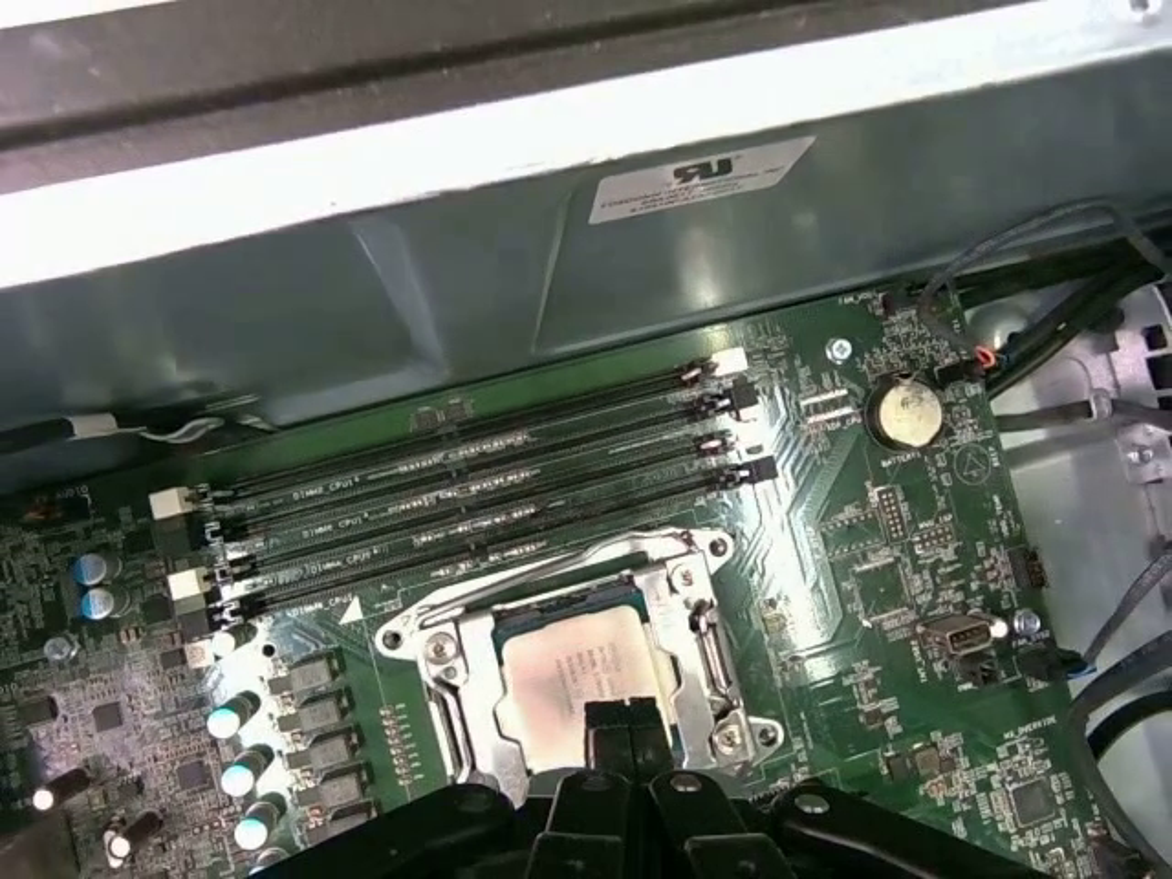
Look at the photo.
(1) Sorting the cpu and the coin battery at column 898, row 412 by pixel x in ascending order, which comes first, the coin battery at column 898, row 412 or the cpu?
Solution: the cpu
(2) To shift a zoomed-in viewing window from the coin battery at column 898, row 412 over to the cpu, would the window move left or right?
Solution: left
(3) Measuring x from the photo's centre, increasing to the right, is the green motherboard at column 879, row 607's horizontal error negative or positive?
Solution: positive
(4) Is the horizontal gap from the green motherboard at column 879, row 607 to the right edge bigger than half the image width?
Solution: no
